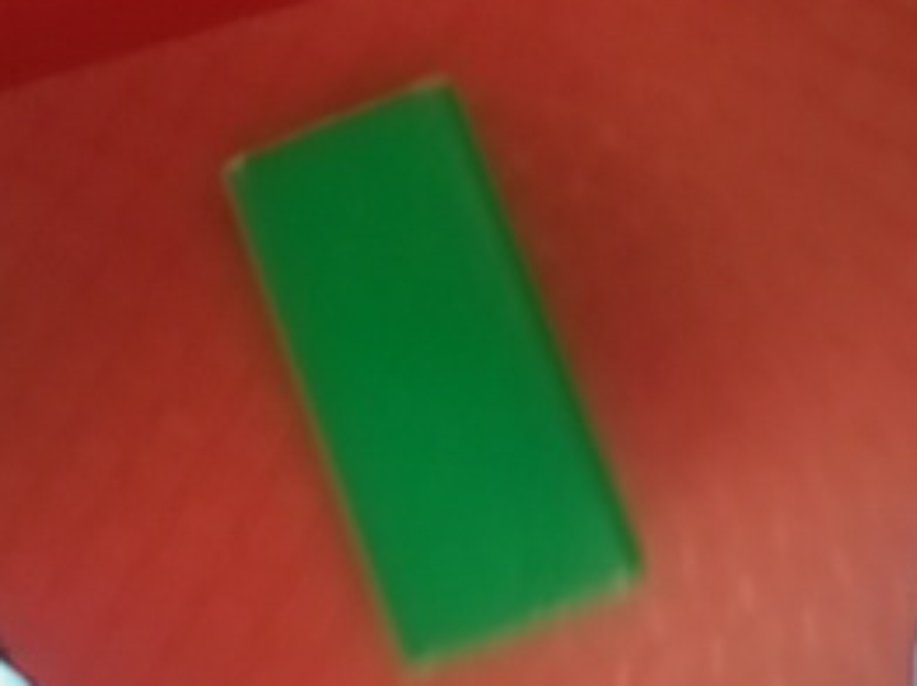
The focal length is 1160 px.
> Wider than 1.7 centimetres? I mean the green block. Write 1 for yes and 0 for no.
1
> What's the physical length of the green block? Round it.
Probably 6 centimetres.
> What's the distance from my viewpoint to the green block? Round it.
About 13 centimetres from the camera.
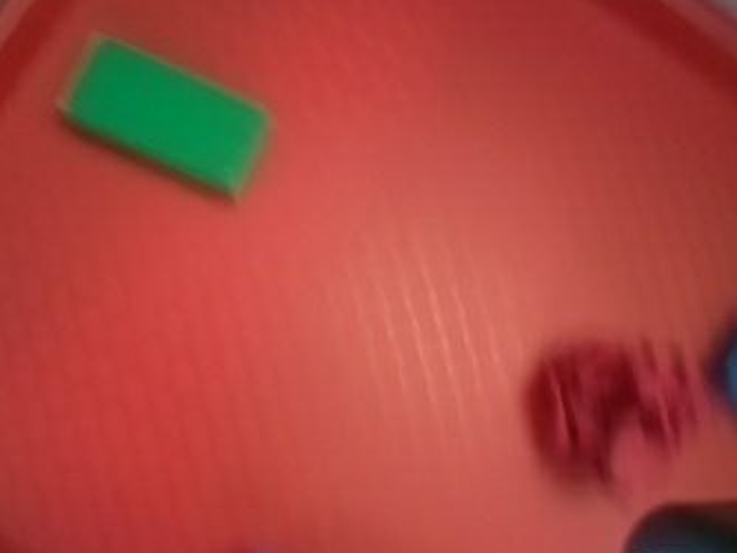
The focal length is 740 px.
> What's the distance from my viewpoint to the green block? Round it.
About 23 centimetres from the camera.
